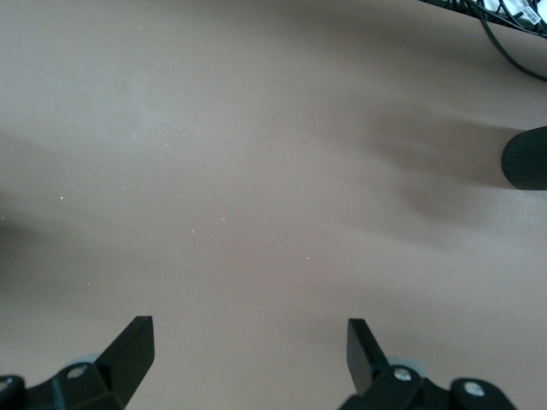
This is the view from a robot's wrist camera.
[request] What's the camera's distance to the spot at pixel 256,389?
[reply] Its depth is about 0.552m.
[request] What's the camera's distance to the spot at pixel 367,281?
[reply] Its depth is about 0.539m.
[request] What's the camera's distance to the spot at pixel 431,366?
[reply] Its depth is about 0.548m.
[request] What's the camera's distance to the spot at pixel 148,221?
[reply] Its depth is about 0.535m.
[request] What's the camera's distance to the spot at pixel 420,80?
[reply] Its depth is about 0.518m.
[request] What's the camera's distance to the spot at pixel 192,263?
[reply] Its depth is about 0.539m.
